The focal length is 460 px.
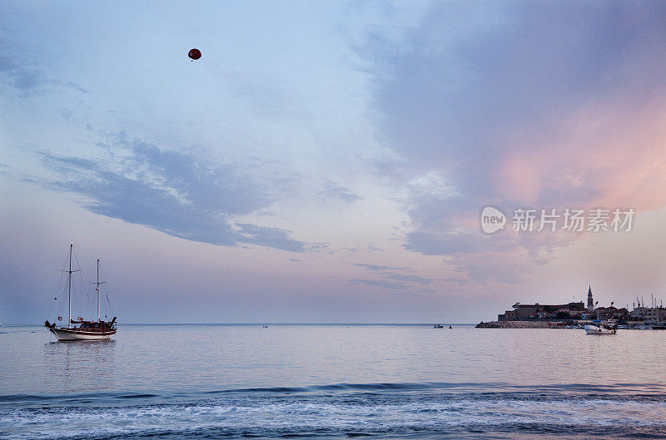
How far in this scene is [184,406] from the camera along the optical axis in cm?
2881

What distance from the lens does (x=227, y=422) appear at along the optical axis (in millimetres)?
24359

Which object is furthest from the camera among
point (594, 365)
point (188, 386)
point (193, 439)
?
point (594, 365)

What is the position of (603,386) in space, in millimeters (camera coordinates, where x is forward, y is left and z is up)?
(37625, -22104, -13623)

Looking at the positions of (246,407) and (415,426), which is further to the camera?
(246,407)

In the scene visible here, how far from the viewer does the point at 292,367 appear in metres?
53.3

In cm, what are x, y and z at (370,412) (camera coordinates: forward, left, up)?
(2723, -219, -1139)

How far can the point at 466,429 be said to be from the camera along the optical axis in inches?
898

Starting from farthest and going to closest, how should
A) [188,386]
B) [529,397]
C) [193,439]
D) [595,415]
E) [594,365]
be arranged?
[594,365], [188,386], [529,397], [595,415], [193,439]

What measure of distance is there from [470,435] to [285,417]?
9.99 meters

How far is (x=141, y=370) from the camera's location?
1971 inches

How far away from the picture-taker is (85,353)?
2933 inches

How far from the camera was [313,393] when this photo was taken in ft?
115

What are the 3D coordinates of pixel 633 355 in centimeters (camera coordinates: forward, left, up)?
(7069, -4613, -2086)

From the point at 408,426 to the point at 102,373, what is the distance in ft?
123

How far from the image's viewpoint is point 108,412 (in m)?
27.3

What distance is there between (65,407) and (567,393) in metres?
34.3

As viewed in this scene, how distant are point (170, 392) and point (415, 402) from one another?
18.5 metres

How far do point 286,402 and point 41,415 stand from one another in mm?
14291

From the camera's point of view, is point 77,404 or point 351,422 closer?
point 351,422

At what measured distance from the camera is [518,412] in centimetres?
2662

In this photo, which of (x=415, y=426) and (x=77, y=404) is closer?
(x=415, y=426)

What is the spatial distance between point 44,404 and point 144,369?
21.3 m
